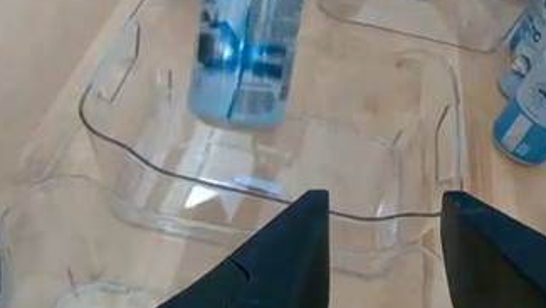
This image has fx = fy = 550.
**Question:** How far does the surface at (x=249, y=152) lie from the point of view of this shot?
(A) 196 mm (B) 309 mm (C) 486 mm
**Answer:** (C)

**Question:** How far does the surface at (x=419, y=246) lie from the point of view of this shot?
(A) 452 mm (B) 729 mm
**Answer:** (A)

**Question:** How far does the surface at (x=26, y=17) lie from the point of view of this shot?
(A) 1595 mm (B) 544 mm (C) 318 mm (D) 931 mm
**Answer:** (B)

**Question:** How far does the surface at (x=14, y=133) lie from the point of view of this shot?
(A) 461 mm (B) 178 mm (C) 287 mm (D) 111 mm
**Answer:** (A)

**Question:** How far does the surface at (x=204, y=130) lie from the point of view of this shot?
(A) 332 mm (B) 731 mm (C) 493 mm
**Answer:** (C)

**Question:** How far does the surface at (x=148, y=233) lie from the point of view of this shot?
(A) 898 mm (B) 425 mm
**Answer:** (B)

